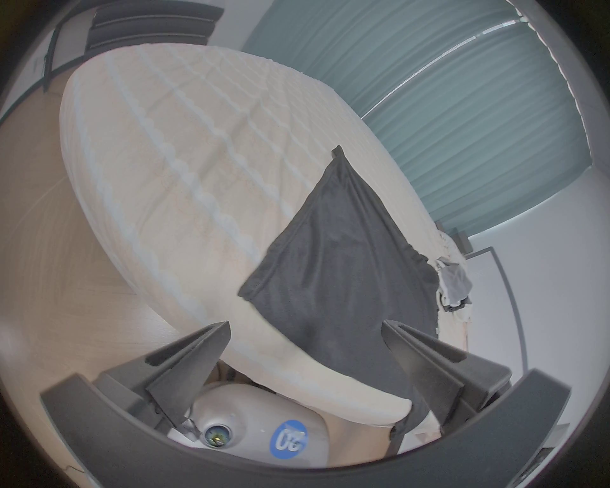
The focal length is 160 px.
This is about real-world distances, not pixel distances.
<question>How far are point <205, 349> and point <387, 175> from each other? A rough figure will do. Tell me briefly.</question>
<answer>Just about 80 cm.</answer>
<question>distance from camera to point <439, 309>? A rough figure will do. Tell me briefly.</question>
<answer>Looks like 50 cm.</answer>
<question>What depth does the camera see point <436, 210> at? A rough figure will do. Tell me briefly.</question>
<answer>Approximately 147 cm.</answer>
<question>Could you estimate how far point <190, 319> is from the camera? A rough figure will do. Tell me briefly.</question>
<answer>Estimated at 11 cm.</answer>
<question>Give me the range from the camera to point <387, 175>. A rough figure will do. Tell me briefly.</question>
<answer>About 65 cm from the camera.</answer>
